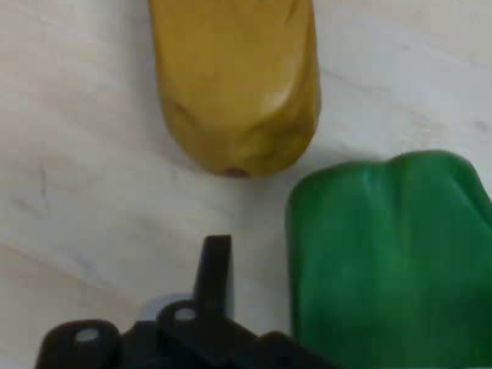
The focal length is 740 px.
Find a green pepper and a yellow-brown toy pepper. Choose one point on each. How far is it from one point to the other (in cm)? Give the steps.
Green pepper: at (407, 261), depth ≈ 18.8 cm
Yellow-brown toy pepper: at (234, 23), depth ≈ 19.8 cm
Gap across the image ≈ 7.7 cm
Depth gap = 19.8 - 18.8 = 1.0 cm
Total distance = √(gap across the image² + depth gap²) = √(7.7² + 1.0²) = 7.8 cm
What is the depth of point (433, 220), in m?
0.190
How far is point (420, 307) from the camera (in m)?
0.187
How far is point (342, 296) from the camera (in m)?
0.188
